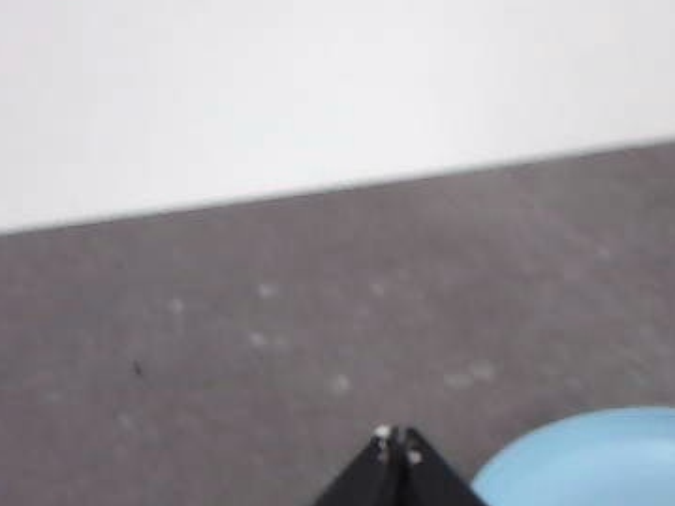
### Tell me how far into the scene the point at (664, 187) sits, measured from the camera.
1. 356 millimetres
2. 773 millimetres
2

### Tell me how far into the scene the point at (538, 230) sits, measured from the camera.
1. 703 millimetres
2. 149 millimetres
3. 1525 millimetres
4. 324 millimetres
1

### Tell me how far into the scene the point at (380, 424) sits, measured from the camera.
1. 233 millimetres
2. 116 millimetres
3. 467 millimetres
3

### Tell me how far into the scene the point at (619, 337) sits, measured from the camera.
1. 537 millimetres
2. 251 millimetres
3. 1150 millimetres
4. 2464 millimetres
1

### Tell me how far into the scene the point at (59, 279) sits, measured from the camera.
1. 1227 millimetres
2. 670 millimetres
2

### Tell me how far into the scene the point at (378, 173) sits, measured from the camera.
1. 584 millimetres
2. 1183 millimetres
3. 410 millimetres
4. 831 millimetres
4

